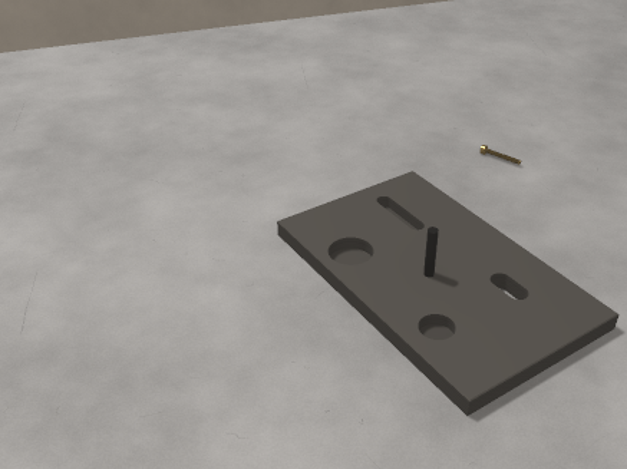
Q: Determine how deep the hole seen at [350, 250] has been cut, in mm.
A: 7 mm
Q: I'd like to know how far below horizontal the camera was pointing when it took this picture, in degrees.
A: 36°
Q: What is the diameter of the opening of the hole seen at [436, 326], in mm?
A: 17 mm
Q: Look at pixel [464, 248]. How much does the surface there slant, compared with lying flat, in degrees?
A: 0°
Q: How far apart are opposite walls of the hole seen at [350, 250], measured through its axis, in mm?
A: 22 mm
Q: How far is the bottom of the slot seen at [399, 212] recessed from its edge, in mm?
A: 7 mm
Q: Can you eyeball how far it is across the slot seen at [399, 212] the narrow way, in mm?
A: 8 mm
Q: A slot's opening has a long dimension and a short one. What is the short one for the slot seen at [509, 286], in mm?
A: 10 mm
